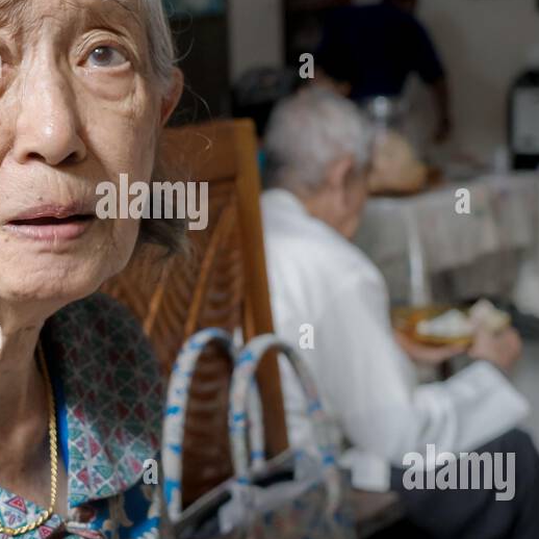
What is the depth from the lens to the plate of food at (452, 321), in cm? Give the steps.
Edge pixels: (398, 331), (509, 318)
Real span across the view ≈ 25.4 cm
Span in pixels = sqrt((509 - 398)^2 + (331 - 318)^2) = 112 px
Focal length ≈ 990 px
Depth = focal length * real span / span in pixels = 990 * 25.4 / 112 = 224.5 cm
